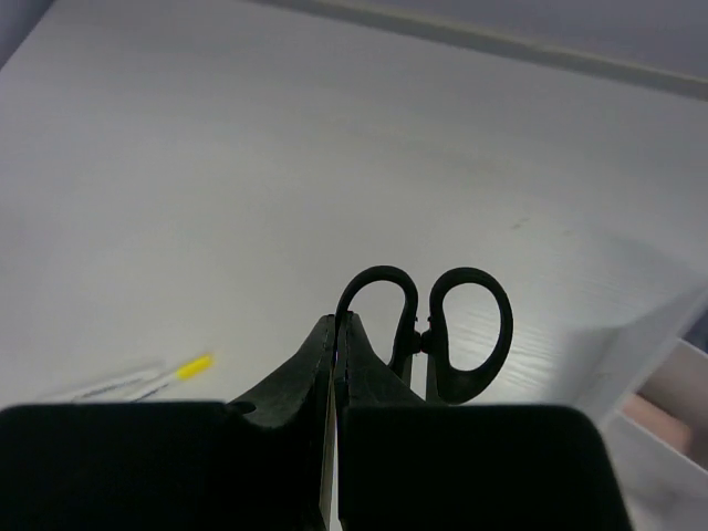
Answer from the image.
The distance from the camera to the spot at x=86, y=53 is 0.534 meters.
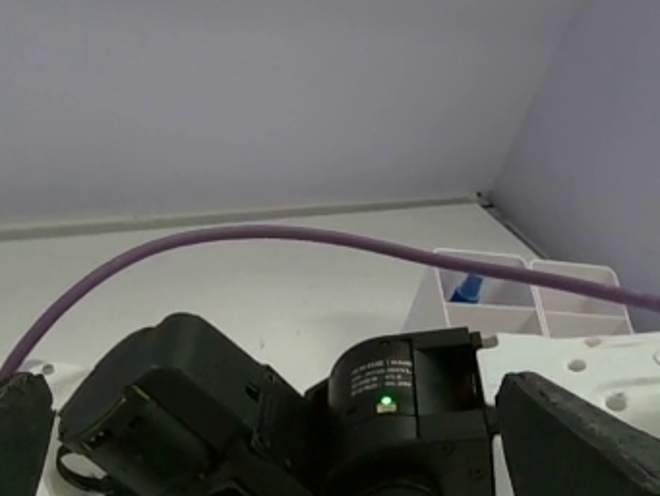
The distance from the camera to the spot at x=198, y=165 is 0.827 meters.
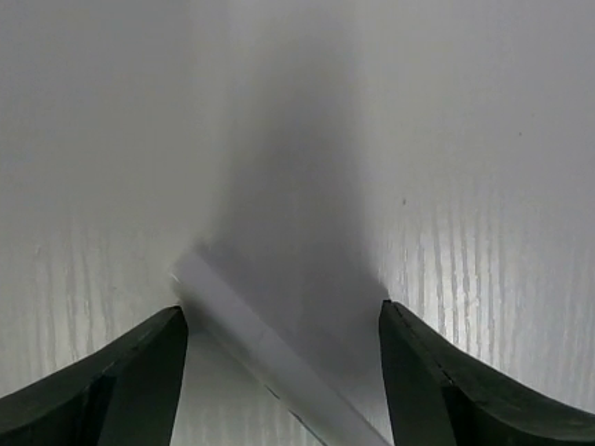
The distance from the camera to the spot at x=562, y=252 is 0.146 meters.
